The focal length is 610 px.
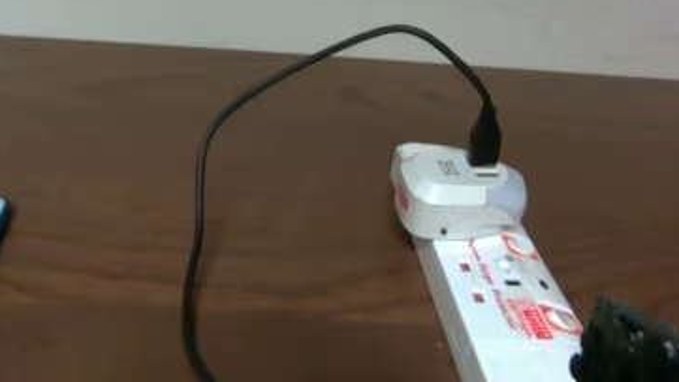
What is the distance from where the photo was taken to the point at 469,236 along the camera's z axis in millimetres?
353

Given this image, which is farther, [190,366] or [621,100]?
[621,100]

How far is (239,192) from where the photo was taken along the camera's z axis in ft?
1.340

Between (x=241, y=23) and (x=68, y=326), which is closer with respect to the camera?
(x=68, y=326)

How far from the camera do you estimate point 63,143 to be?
423 millimetres

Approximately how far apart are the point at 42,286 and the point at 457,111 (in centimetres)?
37.1

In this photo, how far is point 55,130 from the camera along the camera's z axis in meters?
0.438

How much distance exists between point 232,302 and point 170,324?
0.036 m

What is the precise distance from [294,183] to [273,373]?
159 mm

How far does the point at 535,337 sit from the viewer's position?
12.03 inches

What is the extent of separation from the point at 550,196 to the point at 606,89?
233 mm

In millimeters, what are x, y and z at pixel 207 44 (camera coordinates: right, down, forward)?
(-131, -145, 586)

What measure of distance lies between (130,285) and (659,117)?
0.498 m

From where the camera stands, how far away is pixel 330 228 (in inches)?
15.46

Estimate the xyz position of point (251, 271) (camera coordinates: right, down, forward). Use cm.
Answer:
(-5.2, 4.6, 35.0)

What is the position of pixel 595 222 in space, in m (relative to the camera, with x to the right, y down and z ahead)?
(0.170, 0.021, 0.438)

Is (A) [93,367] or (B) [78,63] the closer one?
(A) [93,367]

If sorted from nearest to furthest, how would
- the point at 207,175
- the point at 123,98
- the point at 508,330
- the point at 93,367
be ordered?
1. the point at 93,367
2. the point at 508,330
3. the point at 207,175
4. the point at 123,98

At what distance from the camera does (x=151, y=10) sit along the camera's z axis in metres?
0.558

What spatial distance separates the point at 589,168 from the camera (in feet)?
1.631

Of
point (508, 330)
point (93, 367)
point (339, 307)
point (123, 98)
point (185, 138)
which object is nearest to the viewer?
point (93, 367)

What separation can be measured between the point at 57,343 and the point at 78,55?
341 millimetres

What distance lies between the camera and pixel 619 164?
0.509 meters
